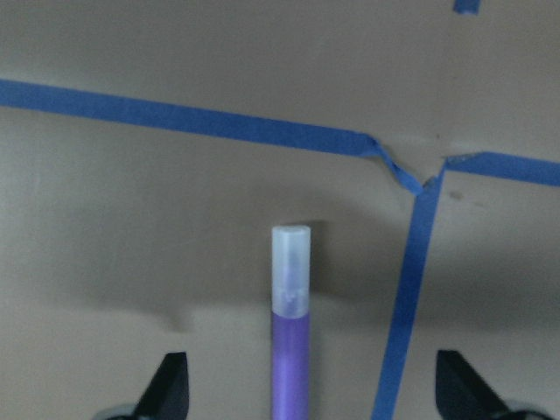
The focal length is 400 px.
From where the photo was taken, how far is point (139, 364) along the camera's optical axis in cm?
17.7

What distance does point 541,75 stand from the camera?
164 millimetres

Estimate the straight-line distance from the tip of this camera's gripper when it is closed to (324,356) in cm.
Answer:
2.2

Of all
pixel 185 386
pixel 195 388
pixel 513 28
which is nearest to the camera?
pixel 185 386

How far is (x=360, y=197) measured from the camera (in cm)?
16.9

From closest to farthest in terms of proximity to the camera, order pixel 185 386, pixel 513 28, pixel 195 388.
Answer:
pixel 185 386 → pixel 513 28 → pixel 195 388

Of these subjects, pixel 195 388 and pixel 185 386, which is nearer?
pixel 185 386

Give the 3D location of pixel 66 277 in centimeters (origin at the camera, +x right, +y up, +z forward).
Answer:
(-9.1, -2.8, 16.9)

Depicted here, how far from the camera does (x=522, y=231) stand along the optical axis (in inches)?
6.86

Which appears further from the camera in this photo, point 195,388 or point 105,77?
point 195,388

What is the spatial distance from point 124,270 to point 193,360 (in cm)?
4.9

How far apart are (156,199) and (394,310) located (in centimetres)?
11.2

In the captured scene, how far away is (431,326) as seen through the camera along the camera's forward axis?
0.590 feet

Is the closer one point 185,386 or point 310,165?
point 185,386

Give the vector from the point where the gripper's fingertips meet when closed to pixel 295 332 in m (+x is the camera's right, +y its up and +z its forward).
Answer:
(-0.007, 0.008, 0.007)

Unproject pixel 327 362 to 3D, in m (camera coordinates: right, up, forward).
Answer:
(0.020, -0.068, 0.181)

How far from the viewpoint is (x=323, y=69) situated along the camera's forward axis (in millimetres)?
159

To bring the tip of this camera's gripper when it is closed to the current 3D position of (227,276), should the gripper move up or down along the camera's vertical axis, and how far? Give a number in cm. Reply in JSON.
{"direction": "up", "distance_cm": 3.0}

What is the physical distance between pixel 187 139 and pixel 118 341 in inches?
3.63

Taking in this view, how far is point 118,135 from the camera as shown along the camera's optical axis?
0.526 ft

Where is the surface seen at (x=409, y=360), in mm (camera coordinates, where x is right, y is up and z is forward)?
(56, -68, 182)

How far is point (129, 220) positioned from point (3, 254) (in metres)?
0.05

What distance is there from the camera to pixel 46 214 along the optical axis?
164mm

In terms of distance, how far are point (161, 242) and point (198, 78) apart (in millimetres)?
68

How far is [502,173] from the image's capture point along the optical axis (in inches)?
6.68

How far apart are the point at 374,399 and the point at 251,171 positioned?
0.387ft

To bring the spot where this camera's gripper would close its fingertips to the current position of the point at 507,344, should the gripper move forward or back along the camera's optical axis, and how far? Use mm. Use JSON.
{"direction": "forward", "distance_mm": 22}
